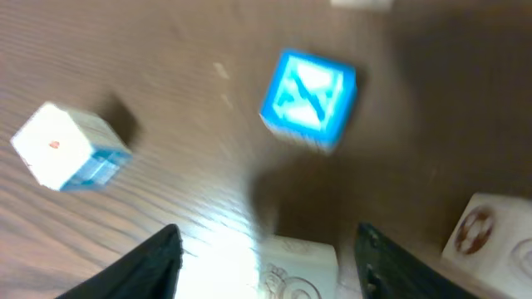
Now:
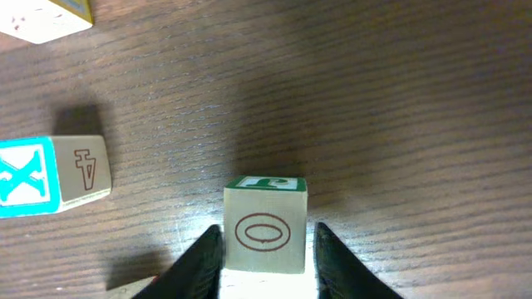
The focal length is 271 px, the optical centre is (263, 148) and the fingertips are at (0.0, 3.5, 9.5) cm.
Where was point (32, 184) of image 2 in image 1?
[315, 110]
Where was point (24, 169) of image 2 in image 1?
[314, 90]
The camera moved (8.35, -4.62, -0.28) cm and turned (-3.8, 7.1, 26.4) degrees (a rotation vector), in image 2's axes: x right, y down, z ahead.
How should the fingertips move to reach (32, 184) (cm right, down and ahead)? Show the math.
Match in image 1: (315, 110)
Lens distortion: small
With the camera's turn undone = (315, 110) rotated by (3.8, -7.1, -26.4) degrees = (256, 81)
Disparity in x = 256 − 32 = 224 px
Pixels from centre = 256 − 263 = -7 px
Depth = (focal length × move right − pixels from centre × move ahead) ÷ disparity = (271 × 8.35 − (-7) × (-0.28)) ÷ 224 = (2262.85 − 1.96) ÷ 224 = 2260.89 ÷ 224 = 10.1 cm
Right of the camera ≈ -8.8 cm
Down from the camera ≈ 1.4 cm
Offset = (right, down, depth) − fingertips = (-8.8, 1.4, 10.1) − (0.0, 3.5, 9.5) = (-8.8, -2.1, 0.6) cm
Between the fingers? no
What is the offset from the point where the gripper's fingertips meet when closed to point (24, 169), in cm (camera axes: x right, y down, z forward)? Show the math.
Match in image 1: (314, 90)
Lens distortion: small
With the camera's turn undone = (314, 90) rotated by (3.8, -7.1, -26.4) degrees = (246, 63)
Disparity in x = 246 − 24 = 222 px
Pixels from centre = 246 − 263 = -17 px
Depth = (focal length × move right − pixels from centre × move ahead) ÷ disparity = (271 × 8.35 − (-17) × (-0.28)) ÷ 222 = (2262.85 − 4.76) ÷ 222 = 2258.09 ÷ 222 = 10.2 cm
Right of the camera = (x − centre x) × depth ÷ focal length = (24 − 263) × 10.2 ÷ 271 = -9.0 cm
Down from the camera = (y − centre y) × depth ÷ focal length = (169 − 148) × 10.2 ÷ 271 = 0.8 cm
Offset = (right, down, depth) − fingertips = (-9.0, 0.8, 10.2) − (0.0, 3.5, 9.5) = (-9.0, -2.7, 0.7) cm
Between the fingers? no
